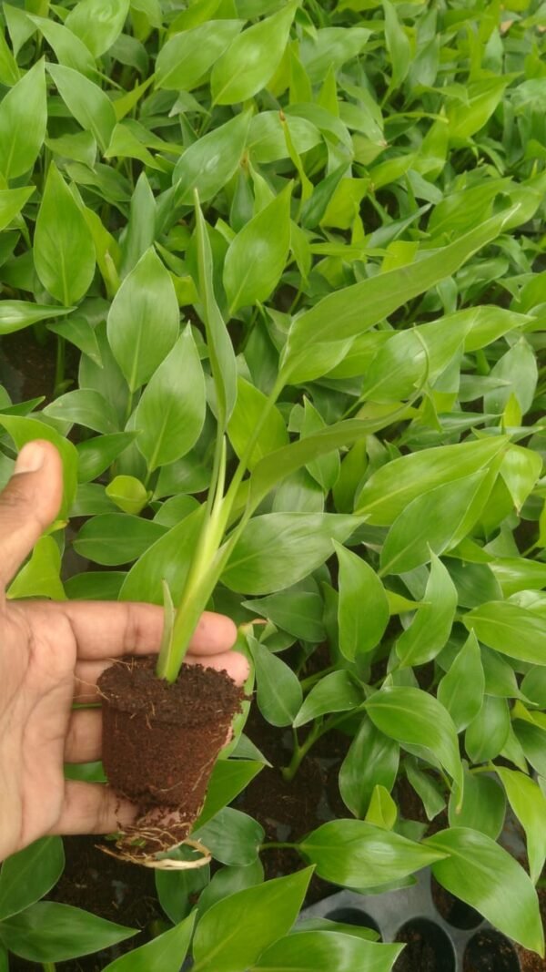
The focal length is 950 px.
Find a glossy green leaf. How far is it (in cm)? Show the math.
Location: (377, 301)
Edge pixels: (284, 359), (511, 213)
Size in the image = sqrt((511 - 284)**2 + (359 - 213)**2) = 270 px
Real size ~ 8.9 cm
Distance from the camera = focal length * real size / size in the image = 950 * 8.9 / 270 = 31.3 cm
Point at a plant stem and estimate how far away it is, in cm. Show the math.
Location: (253, 441)
Edge pixels: (229, 508), (281, 375)
Size in the image = sqrt((281 - 229)**2 + (508 - 375)**2) = 143 px
Real size ~ 5.4 cm
Distance from the camera = focal length * real size / size in the image = 950 * 5.4 / 143 = 35.9 cm
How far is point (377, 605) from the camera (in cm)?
44.4
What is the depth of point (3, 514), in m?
0.34
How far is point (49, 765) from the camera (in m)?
0.39
